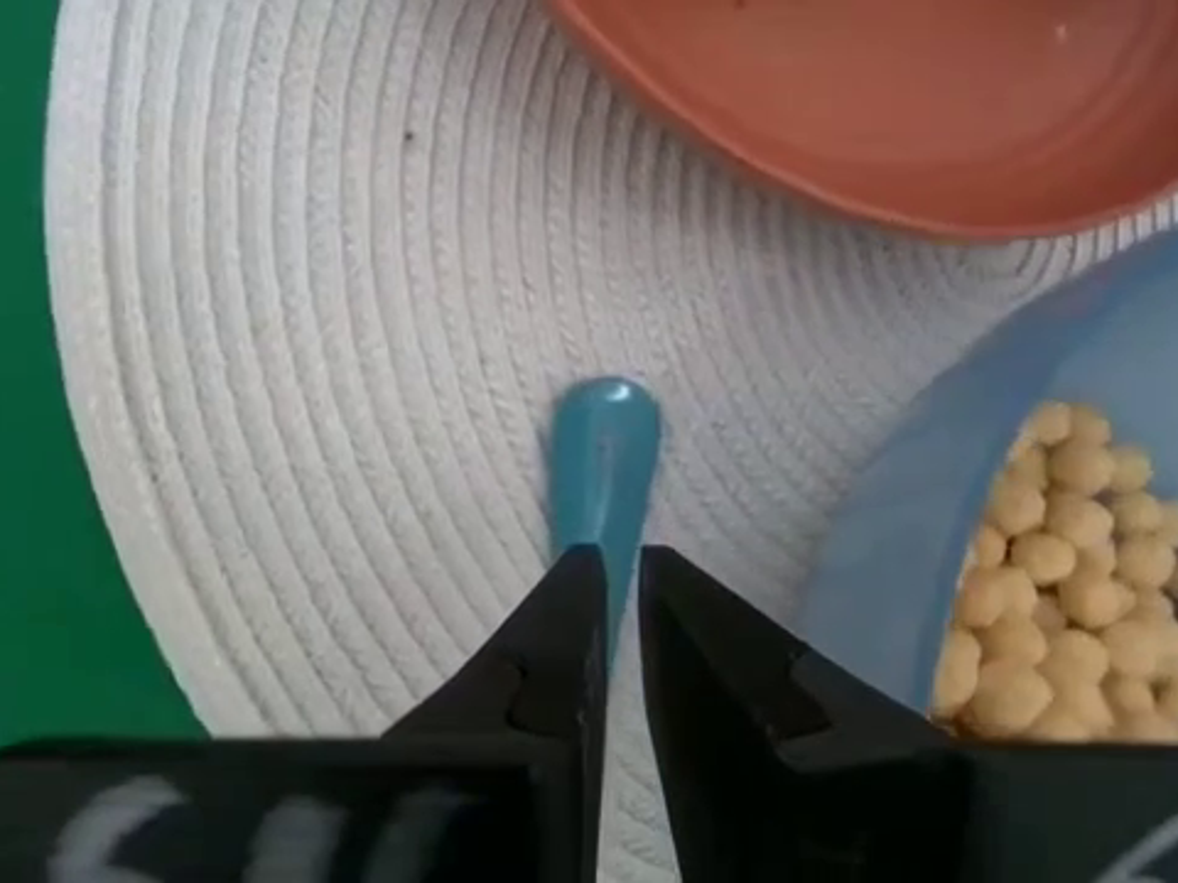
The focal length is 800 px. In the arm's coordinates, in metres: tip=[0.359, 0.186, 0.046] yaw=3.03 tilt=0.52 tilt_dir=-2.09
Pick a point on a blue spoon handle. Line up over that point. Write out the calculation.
Blue spoon handle: at (604, 442)
Going straight down, the gripper lands at: (541, 567)
Offset right in the picture ≈ 0.010 m
Offset up in the picture ≈ 0.023 m
Picture right, in the arm's axes = (cos(yaw), sin(yaw)) = (cos(3.03), sin(3.03)) = (-0.994, 0.111)
Picture up, in the arm's axes = (-sin(yaw), cos(yaw)) = (-0.111, -0.994)
Move = offset right · picture right + offset up · picture up = 0.010 · (-0.994, 0.111) + 0.023 · (-0.111, -0.994) = (-0.012, -0.022) m
Target = tip + move = (0.359, 0.186) + (-0.012, -0.022) = (0.347, 0.164) m
Distance to move = √((-0.012)² + (-0.022)²) = 0.025 m
Lined up before the move (within 0.02 m)? 0.025 ≥ 0.02, so no
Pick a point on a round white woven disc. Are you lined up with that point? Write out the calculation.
Round white woven disc: at (386, 231)
Going straight down, the gripper lands at: (541, 567)
Offset right in the picture ≈ -0.032 m
Offset up in the picture ≈ 0.063 m
Picture right, in the arm's axes = (cos(yaw), sin(yaw)) = (cos(3.03), sin(3.03)) = (-0.994, 0.111)
Picture up, in the arm's axes = (-sin(yaw), cos(yaw)) = (-0.111, -0.994)
Move = offset right · picture right + offset up · picture up = -0.032 · (-0.994, 0.111) + 0.063 · (-0.111, -0.994) = (0.025, -0.066) m
Target = tip + move = (0.359, 0.186) + (0.025, -0.066) = (0.384, 0.120) m
Distance to move = √(0.025² + (-0.066)²) = 0.071 m
Lined up (within 0.02 m)? 0.071 ≥ 0.02, so no
